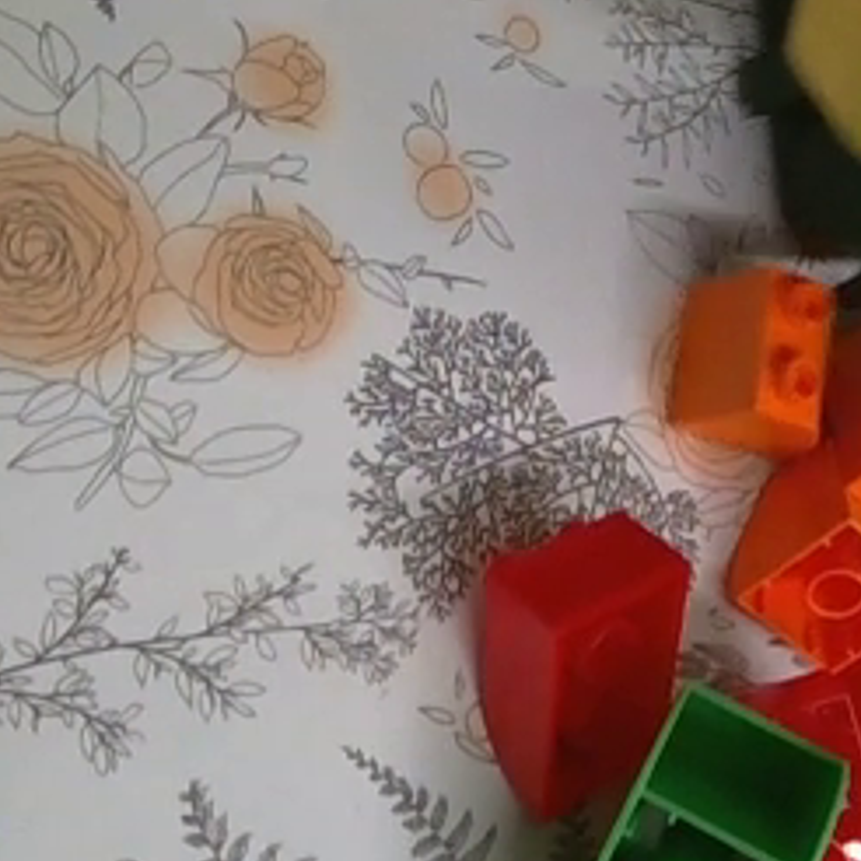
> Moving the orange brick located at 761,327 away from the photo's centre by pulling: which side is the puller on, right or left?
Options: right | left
right
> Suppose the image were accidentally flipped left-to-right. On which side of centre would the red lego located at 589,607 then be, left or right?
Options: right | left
left
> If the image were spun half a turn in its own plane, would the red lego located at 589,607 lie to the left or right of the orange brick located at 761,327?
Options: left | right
right
